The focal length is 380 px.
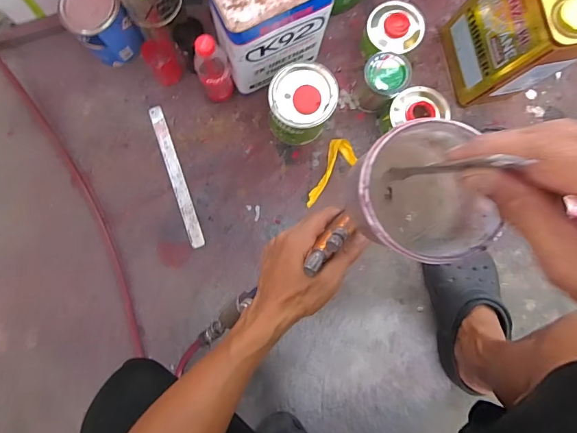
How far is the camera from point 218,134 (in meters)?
0.73

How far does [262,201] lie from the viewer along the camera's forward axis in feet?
2.40

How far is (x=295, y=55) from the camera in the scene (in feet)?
2.12

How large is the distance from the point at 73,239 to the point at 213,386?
1.569 ft

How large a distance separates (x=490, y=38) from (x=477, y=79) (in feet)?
0.24

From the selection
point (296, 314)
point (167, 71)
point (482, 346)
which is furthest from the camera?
point (167, 71)

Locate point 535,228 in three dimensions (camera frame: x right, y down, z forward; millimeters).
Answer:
(125, 5, 217)

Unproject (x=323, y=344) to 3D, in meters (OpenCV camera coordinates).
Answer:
(0.055, 0.225, 0.723)

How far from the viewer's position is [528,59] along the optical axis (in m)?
0.57

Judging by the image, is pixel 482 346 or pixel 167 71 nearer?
pixel 482 346

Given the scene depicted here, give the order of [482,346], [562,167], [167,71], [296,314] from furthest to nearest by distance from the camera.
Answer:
[167,71] > [482,346] > [296,314] > [562,167]

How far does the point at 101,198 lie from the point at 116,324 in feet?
0.79

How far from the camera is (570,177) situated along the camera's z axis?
194mm

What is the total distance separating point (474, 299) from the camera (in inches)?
26.35

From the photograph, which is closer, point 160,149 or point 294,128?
point 294,128

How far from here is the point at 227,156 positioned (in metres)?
0.73

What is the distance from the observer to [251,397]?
2.334ft

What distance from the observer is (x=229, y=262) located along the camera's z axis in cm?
72.5

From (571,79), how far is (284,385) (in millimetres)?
778

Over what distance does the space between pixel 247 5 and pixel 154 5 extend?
197mm

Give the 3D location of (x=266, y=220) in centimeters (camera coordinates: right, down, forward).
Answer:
(-4.6, 0.6, 73.1)

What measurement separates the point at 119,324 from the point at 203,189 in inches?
11.82

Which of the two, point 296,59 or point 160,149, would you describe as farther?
point 160,149
